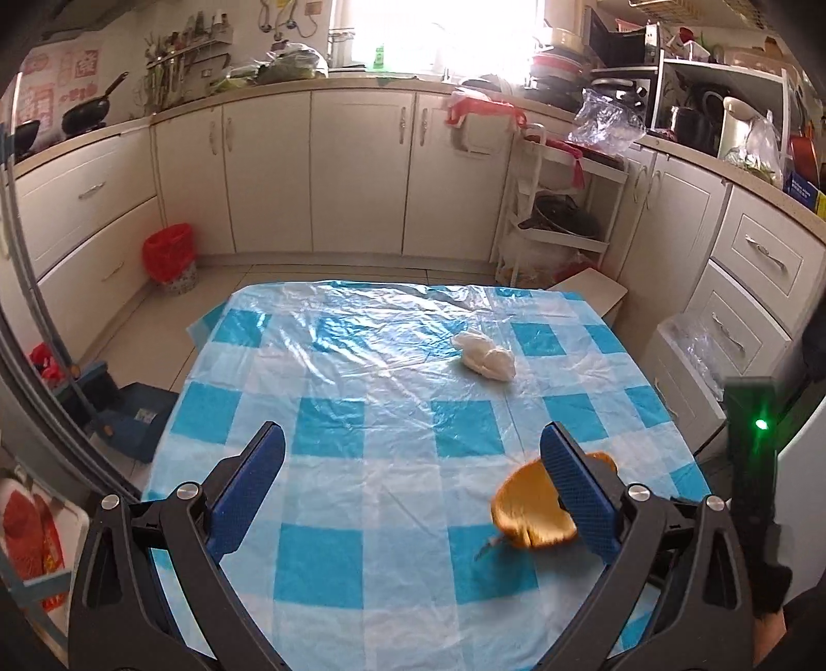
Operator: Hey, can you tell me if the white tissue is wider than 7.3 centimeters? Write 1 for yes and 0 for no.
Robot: 0
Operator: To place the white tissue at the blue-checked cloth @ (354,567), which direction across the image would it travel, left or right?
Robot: left
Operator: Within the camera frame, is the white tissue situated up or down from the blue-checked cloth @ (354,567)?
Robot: up
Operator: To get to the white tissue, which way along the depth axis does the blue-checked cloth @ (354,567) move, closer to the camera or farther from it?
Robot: farther
